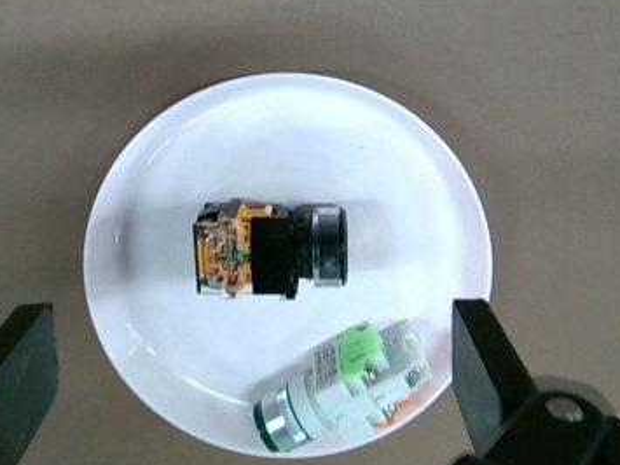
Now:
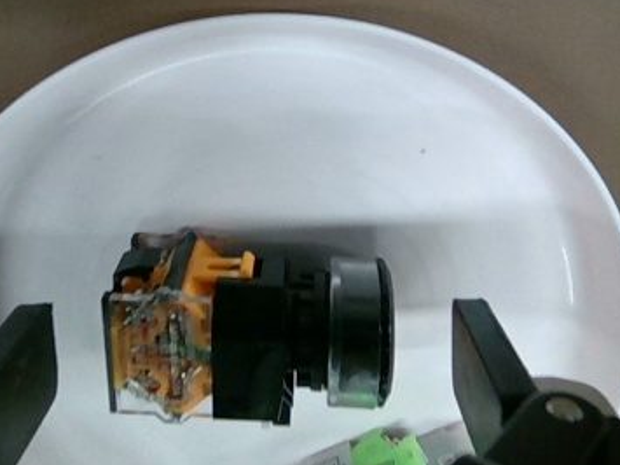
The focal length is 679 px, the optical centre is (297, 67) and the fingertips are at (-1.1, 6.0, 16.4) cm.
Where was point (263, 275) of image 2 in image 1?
[276, 214]
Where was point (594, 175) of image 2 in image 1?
[455, 160]
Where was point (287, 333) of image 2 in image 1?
[290, 243]
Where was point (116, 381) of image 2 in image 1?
[200, 274]
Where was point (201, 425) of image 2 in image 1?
[246, 300]
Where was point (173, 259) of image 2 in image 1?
[229, 211]
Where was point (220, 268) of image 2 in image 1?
[254, 212]
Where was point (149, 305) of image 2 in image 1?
[217, 228]
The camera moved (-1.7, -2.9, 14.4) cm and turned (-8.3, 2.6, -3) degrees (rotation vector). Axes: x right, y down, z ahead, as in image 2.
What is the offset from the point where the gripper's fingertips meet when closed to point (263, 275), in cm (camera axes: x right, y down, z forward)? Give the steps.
Same point in image 1: (276, 214)
Lens distortion: small
Without the rotation = (276, 214) rotated by (8.3, -2.6, 3) degrees = (241, 112)
Parallax in y = 112 - 275 = -163 px
Pixels from centre = 112 - 67 = 45 px
Depth = (focal length * move down - pixels from centre * move ahead) / parallax = (679 * (-2.9) - 45 * 14.4) / (-163) = (-1969.1 - 648) / (-163) = -2617.1 / (-163) = 16.1 cm
Right of the camera = (x - centre x) * depth / focal length = (263 - 297) * 16.1 / 679 = -0.8 cm
Down from the camera = (y - centre y) * depth / focal length = (275 - 67) * 16.1 / 679 = 4.9 cm
From the fingertips = (right, down, depth) - fingertips = (-0.8, 4.9, 16.1) - (-1.1, 6.0, 16.4) = (0.3, -1.1, -0.3) cm
Between the fingers? maybe
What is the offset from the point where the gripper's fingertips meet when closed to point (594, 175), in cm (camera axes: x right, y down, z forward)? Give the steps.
Same point in image 1: (455, 160)
Lens distortion: small
Without the rotation = (455, 160) rotated by (8.3, -2.6, 3) degrees = (419, 68)
Parallax in x = 419 - 594 = -175 px
Pixels from centre = 419 - 297 = 122 px
Depth = (focal length * move right - pixels from centre * move ahead) / parallax = (679 * (-1.7) - 122 * 14.4) / (-175) = (-1154.3 - 1756.8) / (-175) = -2911.1 / (-175) = 16.6 cm
Right of the camera = (x - centre x) * depth / focal length = (594 - 297) * 16.6 / 679 = 7.3 cm
Down from the camera = (y - centre y) * depth / focal length = (175 - 67) * 16.6 / 679 = 2.6 cm
From the fingertips = (right, down, depth) - fingertips = (7.3, 2.6, 16.6) - (-1.1, 6.0, 16.4) = (8.4, -3.4, 0.2) cm
Between the fingers? no
